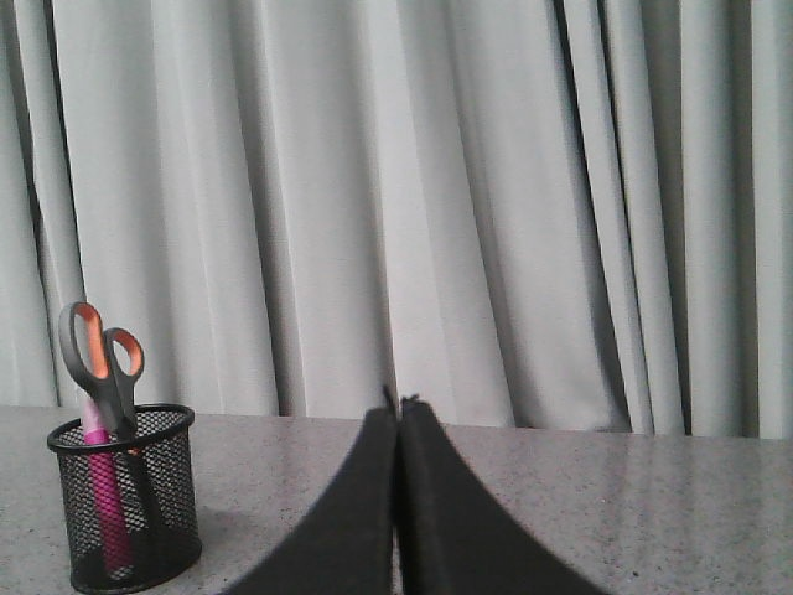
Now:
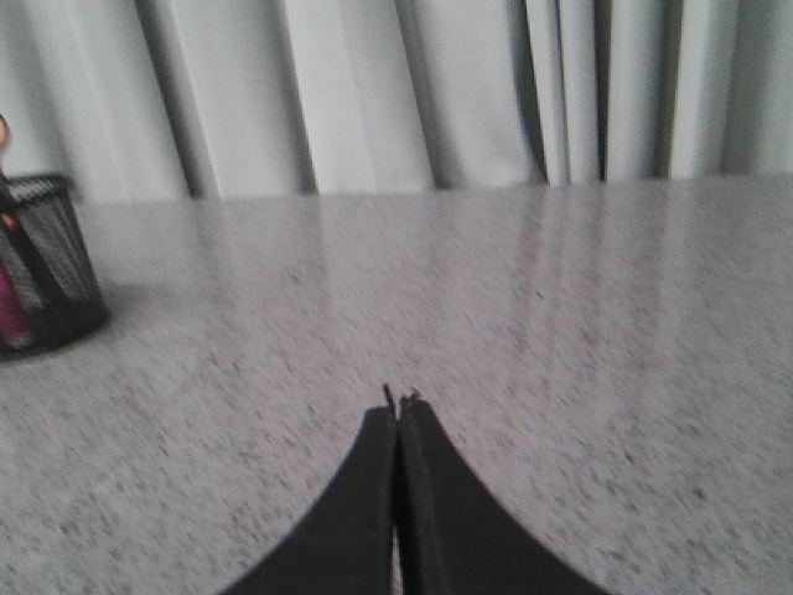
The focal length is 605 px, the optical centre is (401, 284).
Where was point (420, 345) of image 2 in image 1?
out of view
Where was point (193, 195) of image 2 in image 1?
[283, 414]
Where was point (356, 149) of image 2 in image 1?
[439, 381]
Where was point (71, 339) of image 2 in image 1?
[163, 572]
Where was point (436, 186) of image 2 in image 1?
[517, 424]
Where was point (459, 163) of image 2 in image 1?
[538, 399]
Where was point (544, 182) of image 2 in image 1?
[628, 429]
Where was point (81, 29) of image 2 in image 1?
[212, 266]
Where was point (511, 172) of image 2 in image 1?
[593, 417]
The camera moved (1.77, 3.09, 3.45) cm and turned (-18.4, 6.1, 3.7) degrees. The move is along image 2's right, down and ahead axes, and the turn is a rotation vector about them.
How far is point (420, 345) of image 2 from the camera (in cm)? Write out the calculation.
Match in image 1: out of view, so can't triangulate
Estimated depth ~ 33.5 cm
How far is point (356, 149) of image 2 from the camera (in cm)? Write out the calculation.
Match in image 1: (439, 381)
Lens distortion: small
Without the rotation = (439, 381) rotated by (18.4, -6.1, -3.7) degrees = (374, 184)
Shift in y = 184 - 149 = 35 px
Pixels from centre = 184 - 284 = -100 px
Depth = (focal length * move down - pixels from centre * move ahead) / shift = (605 * 3.09 - (-100) * 3.45) / 35 = (1869.45 - (-345)) / 35 = 2214.45 / 35 = 63.3 cm
